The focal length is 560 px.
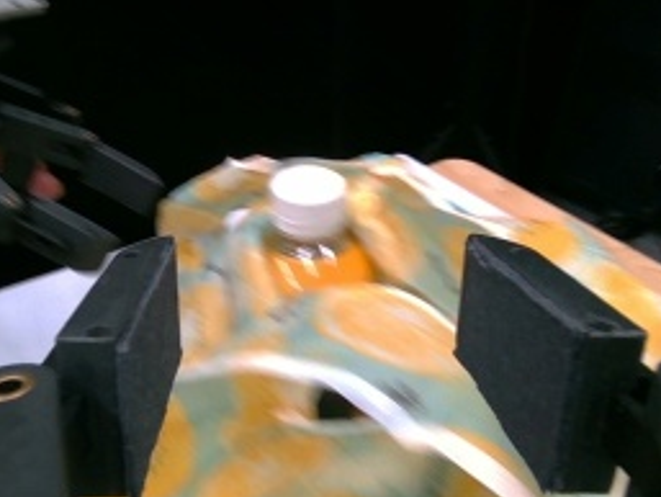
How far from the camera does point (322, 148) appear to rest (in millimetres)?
1451

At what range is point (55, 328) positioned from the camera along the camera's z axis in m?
0.390

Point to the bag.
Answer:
(345,315)

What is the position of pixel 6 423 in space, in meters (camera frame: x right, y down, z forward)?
(-0.033, 0.018, 0.054)

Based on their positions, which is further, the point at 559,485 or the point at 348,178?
the point at 348,178

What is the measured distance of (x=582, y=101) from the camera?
1.522 metres

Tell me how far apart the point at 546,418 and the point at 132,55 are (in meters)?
1.129

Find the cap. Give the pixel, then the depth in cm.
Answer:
[307, 202], 22.2 cm

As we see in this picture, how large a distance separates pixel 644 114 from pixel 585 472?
5.206ft

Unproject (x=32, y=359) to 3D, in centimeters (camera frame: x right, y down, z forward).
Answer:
(-20.6, 7.7, 36.8)

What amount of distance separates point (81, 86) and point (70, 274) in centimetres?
73.0

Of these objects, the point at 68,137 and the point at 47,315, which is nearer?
the point at 68,137

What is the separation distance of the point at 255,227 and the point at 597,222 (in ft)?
5.300

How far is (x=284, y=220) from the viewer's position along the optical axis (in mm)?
227

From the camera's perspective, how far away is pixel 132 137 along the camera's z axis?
3.761ft

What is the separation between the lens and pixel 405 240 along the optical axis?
245 mm

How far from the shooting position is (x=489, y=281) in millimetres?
92

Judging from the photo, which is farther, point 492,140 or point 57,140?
point 492,140

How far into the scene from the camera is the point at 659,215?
158.0 centimetres
